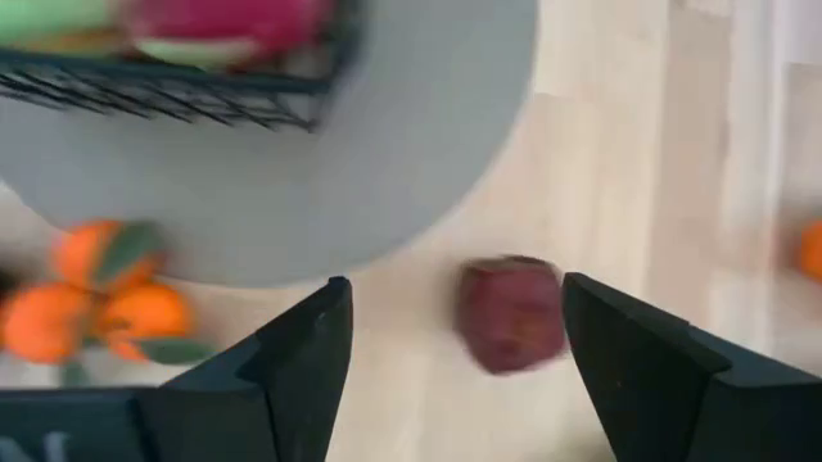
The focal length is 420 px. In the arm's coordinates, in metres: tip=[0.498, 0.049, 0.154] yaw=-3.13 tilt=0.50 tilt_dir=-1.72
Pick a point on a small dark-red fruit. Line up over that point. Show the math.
Small dark-red fruit: at (511, 312)
Spot straight below the gripper: (405, 291)
Offset right in the picture ≈ 0.046 m
Offset up in the picture ≈ -0.009 m
Picture right, in the arm's axes = (cos(yaw), sin(yaw)) = (cos(-3.13), sin(-3.13)) = (-1.000, -0.012)
Picture up, in the arm's axes = (-sin(yaw), cos(yaw)) = (0.012, -1.000)
Move = offset right × picture right + offset up × picture up = 0.046 × (-1.000, -0.012) + (-0.009) × (0.012, -1.000) = (-0.046, 0.008) m
Goal = tip + move = (0.498, 0.049) + (-0.046, 0.008) = (0.452, 0.057) m
Distance to move = √((-0.046)² + 0.008²) = 0.047 m
Lined up already (within 0.02 m)? 0.047 ≥ 0.02, so no
